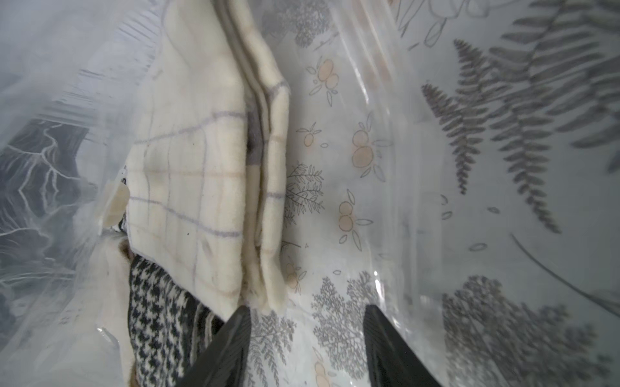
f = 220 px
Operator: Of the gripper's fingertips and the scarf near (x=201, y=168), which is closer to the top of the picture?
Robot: the scarf near (x=201, y=168)
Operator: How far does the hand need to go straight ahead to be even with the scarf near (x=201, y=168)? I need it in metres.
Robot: approx. 0.073 m
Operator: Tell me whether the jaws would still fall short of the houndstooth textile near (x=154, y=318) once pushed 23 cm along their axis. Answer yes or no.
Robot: no
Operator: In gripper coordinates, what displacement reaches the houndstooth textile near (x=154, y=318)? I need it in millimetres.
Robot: left by 173 mm; down by 137 mm; forward by 94 mm
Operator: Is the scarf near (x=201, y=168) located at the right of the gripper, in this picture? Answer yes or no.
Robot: no
